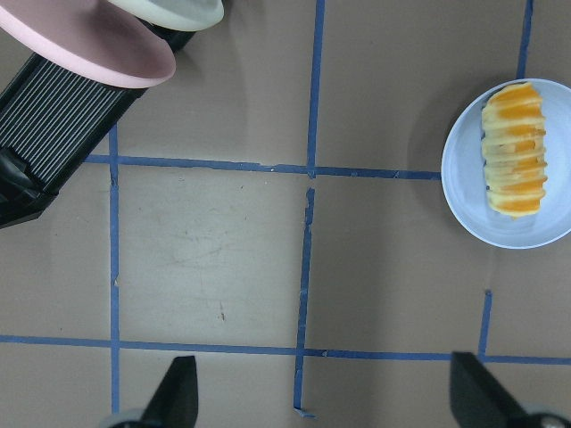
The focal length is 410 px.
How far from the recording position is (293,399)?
0.554 meters

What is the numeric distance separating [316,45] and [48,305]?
464mm

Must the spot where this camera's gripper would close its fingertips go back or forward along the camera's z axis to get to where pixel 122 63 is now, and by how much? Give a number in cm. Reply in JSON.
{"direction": "forward", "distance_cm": 22.0}

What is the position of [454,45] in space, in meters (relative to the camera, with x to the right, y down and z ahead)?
(0.196, -0.200, 0.485)

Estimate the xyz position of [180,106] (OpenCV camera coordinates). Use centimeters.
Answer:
(-12.7, -13.0, 49.1)

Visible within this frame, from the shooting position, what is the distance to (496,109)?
45.9 centimetres

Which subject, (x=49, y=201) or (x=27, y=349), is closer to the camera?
(x=49, y=201)

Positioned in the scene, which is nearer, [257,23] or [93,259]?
[257,23]

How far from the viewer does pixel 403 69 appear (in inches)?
19.24

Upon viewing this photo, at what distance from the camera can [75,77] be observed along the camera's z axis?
468 millimetres

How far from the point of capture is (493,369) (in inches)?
21.74

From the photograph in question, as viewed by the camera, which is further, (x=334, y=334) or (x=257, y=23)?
(x=334, y=334)

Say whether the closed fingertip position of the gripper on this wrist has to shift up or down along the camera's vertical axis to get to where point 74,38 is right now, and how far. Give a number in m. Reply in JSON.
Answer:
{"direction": "up", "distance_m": 0.211}

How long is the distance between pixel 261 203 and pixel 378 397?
0.305 meters

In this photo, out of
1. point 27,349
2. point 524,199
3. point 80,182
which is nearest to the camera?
point 524,199

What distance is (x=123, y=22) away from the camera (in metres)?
0.442

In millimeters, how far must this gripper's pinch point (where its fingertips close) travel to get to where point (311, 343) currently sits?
398

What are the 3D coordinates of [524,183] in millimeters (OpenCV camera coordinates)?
(265, -36, 463)

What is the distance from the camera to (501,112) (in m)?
0.456

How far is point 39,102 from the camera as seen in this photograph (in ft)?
1.549

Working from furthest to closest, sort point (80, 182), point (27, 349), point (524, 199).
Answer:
point (27, 349) → point (80, 182) → point (524, 199)

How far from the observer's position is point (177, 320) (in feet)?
1.752

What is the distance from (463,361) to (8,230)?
21.70 inches

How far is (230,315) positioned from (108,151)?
25.3cm

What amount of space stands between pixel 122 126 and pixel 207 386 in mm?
350

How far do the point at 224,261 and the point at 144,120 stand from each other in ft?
0.642

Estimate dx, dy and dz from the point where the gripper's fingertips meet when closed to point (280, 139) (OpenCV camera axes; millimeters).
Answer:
(-21, -149, 339)
